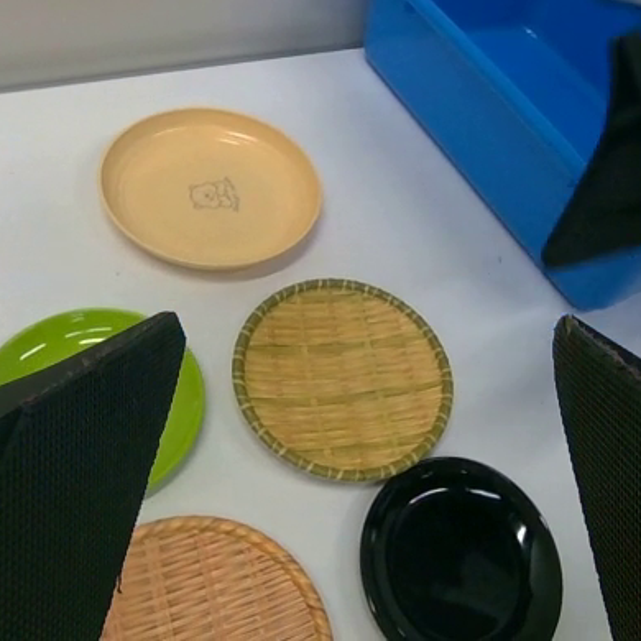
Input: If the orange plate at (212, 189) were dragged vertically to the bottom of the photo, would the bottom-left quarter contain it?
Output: yes
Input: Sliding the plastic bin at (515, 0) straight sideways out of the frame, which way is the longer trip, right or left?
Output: left
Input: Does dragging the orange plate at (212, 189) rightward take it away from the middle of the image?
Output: no
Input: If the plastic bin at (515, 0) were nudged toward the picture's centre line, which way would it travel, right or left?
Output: left
